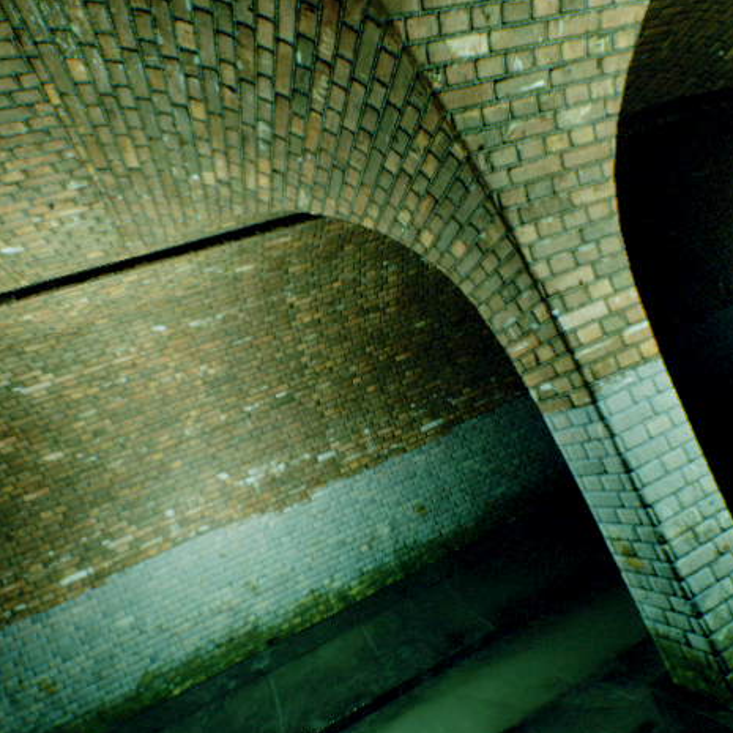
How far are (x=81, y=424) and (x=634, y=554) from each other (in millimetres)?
5895

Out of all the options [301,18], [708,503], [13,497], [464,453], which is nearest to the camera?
[301,18]

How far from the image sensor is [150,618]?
613cm

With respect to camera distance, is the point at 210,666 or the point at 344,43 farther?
the point at 210,666

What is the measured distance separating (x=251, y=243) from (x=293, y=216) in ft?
1.57

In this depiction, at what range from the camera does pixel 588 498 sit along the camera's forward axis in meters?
2.74

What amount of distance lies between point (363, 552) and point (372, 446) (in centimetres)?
147

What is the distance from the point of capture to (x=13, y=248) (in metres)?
3.77

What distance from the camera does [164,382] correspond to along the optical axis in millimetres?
6203

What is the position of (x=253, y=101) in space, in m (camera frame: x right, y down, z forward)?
(-0.60, -1.39, 2.78)

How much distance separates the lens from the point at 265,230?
483cm

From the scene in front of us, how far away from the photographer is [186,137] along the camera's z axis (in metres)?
3.15

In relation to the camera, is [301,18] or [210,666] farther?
[210,666]

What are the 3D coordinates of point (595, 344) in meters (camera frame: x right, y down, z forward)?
(1.13, -0.10, 2.48)

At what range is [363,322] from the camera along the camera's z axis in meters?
7.01

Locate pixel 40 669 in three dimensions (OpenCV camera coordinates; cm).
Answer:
(-382, 356, 578)

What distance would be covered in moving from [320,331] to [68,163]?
3.84 metres

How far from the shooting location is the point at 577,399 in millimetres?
2526

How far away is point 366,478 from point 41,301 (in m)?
4.42

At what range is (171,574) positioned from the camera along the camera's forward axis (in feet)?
20.6

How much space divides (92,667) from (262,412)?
11.9 ft

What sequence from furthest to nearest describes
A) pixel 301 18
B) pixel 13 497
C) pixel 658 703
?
pixel 13 497 → pixel 658 703 → pixel 301 18

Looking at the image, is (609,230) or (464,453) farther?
(464,453)
